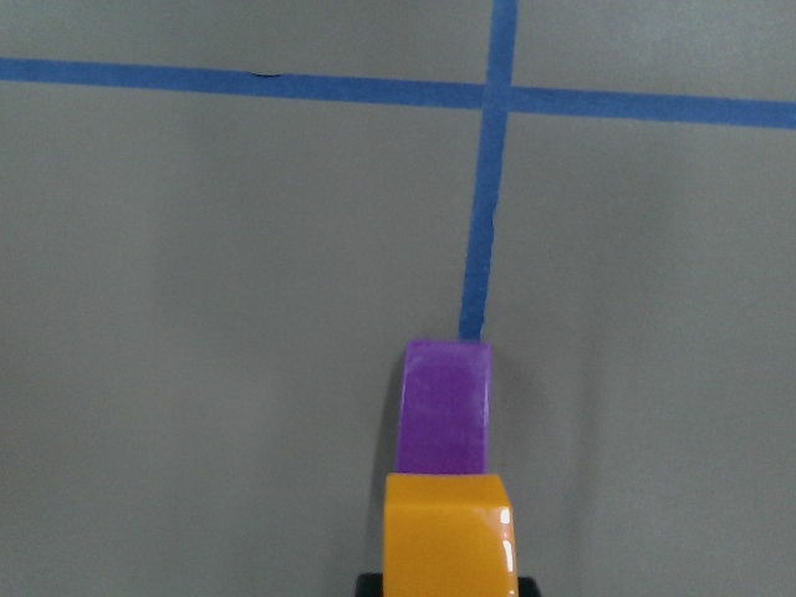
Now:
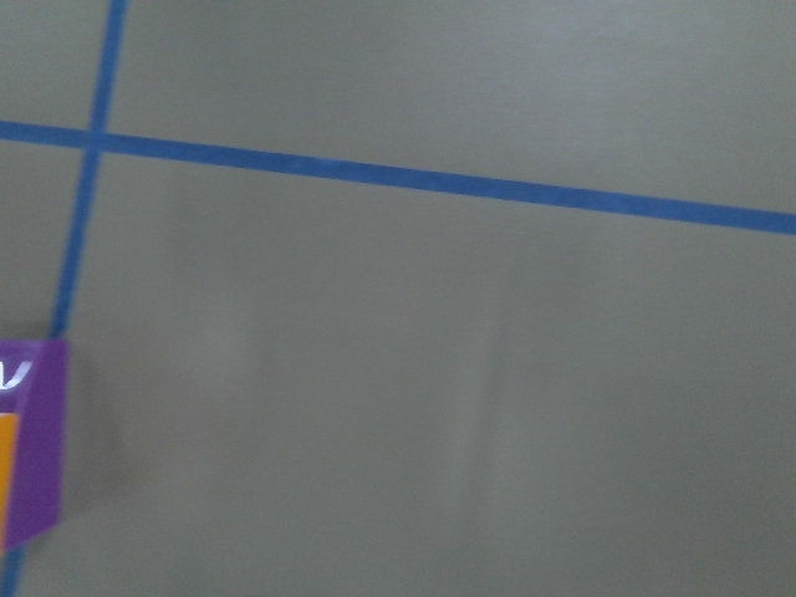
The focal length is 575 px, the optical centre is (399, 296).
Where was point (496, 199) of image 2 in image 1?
out of view
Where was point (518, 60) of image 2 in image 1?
out of view
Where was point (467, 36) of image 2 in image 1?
out of view
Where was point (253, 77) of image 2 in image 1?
out of view
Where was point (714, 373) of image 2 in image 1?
out of view
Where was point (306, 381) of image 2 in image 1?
out of view
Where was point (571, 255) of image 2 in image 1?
out of view
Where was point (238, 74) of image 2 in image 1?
out of view
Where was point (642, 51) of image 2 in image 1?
out of view
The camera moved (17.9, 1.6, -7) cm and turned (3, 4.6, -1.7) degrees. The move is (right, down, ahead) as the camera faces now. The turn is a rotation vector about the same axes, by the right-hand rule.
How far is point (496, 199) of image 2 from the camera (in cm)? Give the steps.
Match in image 1: out of view, so can't triangulate
Estimated depth ≈ 28.7 cm
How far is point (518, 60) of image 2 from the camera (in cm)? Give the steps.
Match in image 1: out of view, so can't triangulate
Estimated depth ≈ 28.9 cm
